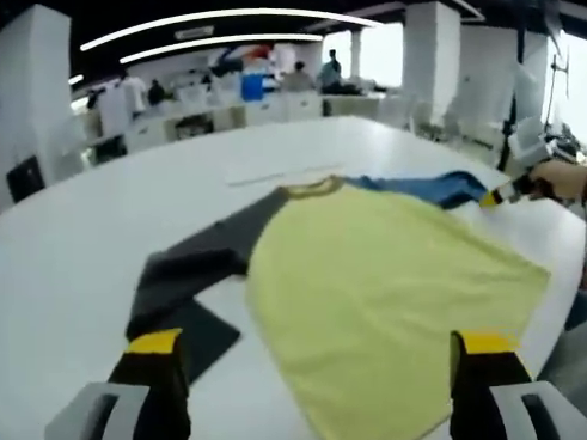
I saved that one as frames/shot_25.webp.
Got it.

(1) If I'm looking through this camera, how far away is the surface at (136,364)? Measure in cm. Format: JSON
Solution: {"answer_cm": 6.8}
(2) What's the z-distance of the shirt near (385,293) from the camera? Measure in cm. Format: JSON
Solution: {"answer_cm": 25.3}
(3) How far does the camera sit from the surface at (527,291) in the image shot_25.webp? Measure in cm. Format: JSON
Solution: {"answer_cm": 21.3}
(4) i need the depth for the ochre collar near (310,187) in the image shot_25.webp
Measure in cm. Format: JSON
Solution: {"answer_cm": 47.7}
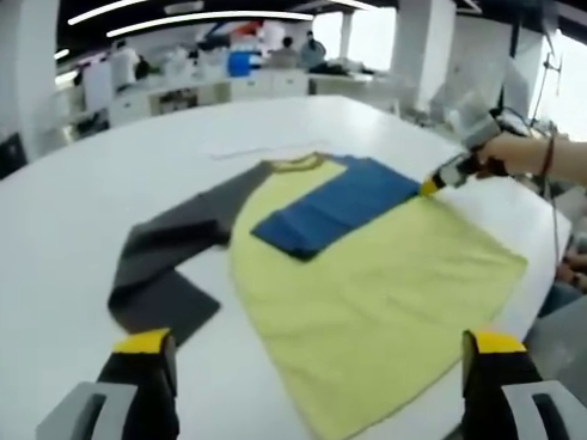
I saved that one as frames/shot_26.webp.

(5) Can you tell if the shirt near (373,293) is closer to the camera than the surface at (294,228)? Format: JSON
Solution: {"answer": true}
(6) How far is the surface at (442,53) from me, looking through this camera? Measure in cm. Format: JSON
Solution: {"answer_cm": 309.8}
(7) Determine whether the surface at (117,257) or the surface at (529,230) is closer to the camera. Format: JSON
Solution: {"answer": "surface at (117,257)"}
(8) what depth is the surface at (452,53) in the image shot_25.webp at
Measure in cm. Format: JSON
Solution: {"answer_cm": 308.5}
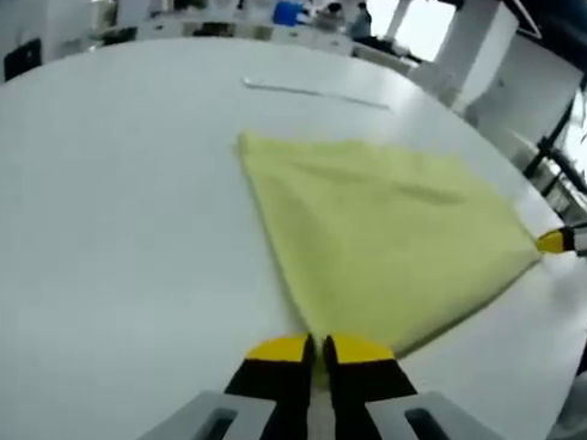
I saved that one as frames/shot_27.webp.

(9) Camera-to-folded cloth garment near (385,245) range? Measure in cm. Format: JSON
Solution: {"answer_cm": 17.5}
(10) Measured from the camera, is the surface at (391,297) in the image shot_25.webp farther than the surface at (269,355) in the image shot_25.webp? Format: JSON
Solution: {"answer": true}
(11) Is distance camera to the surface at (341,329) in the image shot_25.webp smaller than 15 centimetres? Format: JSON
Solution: {"answer": false}
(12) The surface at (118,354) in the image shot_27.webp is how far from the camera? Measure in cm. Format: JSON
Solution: {"answer_cm": 9.3}
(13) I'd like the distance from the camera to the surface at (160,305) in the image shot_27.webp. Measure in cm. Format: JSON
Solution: {"answer_cm": 11.9}
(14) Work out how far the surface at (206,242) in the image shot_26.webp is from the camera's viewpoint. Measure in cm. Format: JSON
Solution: {"answer_cm": 30.1}
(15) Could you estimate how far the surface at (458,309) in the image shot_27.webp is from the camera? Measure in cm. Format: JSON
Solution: {"answer_cm": 14.8}
